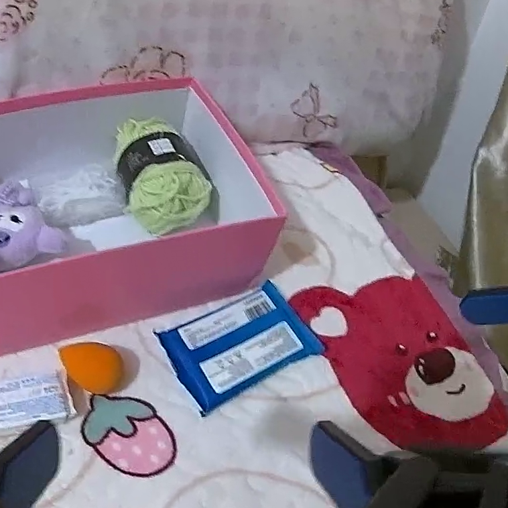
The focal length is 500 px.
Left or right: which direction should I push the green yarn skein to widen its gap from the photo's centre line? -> left
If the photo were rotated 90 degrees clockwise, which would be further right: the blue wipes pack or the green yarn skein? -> the green yarn skein
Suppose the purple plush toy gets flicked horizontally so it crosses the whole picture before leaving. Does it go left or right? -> right
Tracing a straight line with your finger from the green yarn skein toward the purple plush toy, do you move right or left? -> left
